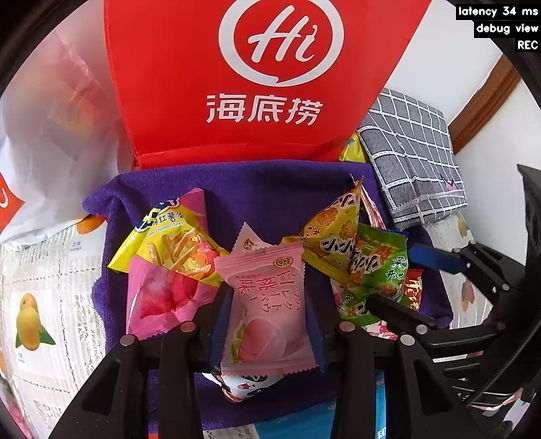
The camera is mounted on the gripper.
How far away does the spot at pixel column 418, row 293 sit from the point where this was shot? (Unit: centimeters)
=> Approx. 17.2cm.
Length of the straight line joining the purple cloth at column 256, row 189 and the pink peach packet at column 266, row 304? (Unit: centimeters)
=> Approx. 12.4cm.
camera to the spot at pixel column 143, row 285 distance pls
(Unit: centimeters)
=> Approx. 10.5cm.
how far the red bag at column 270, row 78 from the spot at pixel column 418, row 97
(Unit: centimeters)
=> Approx. 37.2cm.
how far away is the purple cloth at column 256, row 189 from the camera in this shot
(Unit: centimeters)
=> Approx. 19.8cm.
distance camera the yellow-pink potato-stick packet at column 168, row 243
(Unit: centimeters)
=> Approx. 11.5cm.
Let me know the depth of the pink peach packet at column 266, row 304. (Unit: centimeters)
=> Approx. 10.3cm.
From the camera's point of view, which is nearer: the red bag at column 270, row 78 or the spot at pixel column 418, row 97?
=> The red bag at column 270, row 78.
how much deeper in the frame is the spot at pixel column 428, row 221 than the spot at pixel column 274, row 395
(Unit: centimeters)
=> Approx. 8.0cm.
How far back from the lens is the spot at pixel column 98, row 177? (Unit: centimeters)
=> Approx. 13.7cm.
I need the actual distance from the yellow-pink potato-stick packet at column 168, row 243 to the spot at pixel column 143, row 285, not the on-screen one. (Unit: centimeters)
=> Approx. 3.0cm.
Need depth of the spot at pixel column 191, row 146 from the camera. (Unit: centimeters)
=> Approx. 16.0cm.
